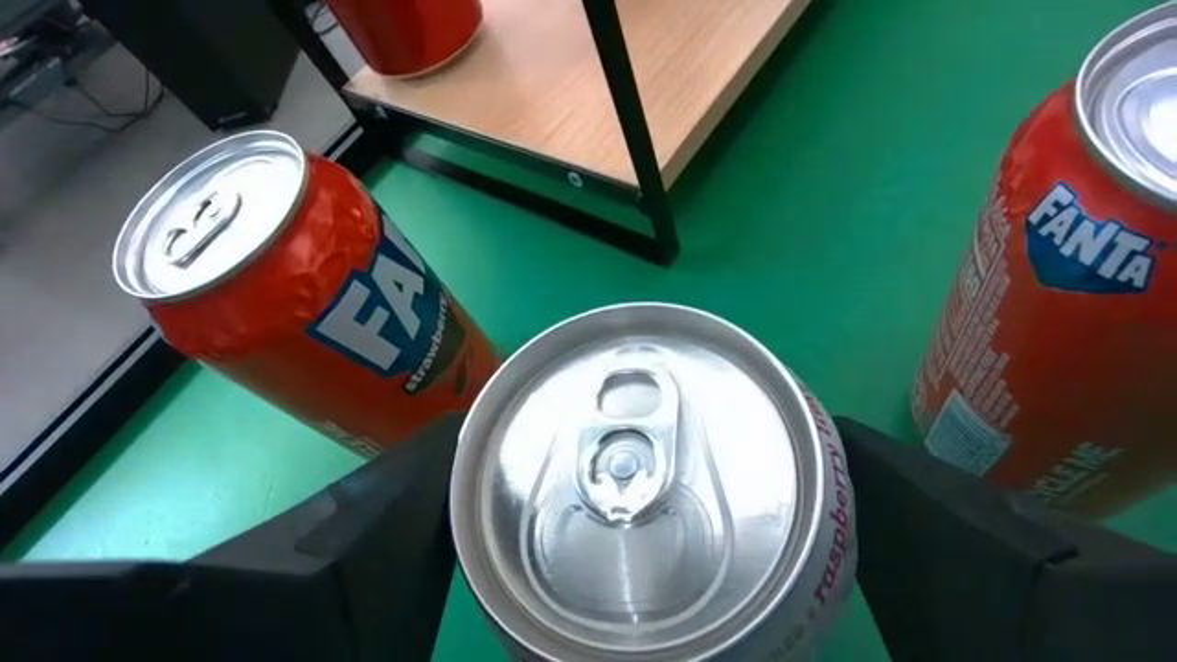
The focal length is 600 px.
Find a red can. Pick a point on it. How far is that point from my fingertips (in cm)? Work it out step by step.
Where the fingertips would meet: pixel (648, 440), depth ~ 11.0 cm
Red can: pixel (411, 35), depth ~ 27.2 cm
Forward = object depth - fingertip depth = 27.2 - 11.0 = 16.2 cm
Right of the fingertips ~ -9.4 cm
Down from the fingertips ~ -15.7 cm
Distance = sqrt(forward**2 + right**2 + down**2) = sqrt(16.2**2 + (-9.4)**2 + (-15.7)**2) = 24.4 cm
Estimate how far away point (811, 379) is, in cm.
21.0
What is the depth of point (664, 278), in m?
0.249
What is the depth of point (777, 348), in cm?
22.0
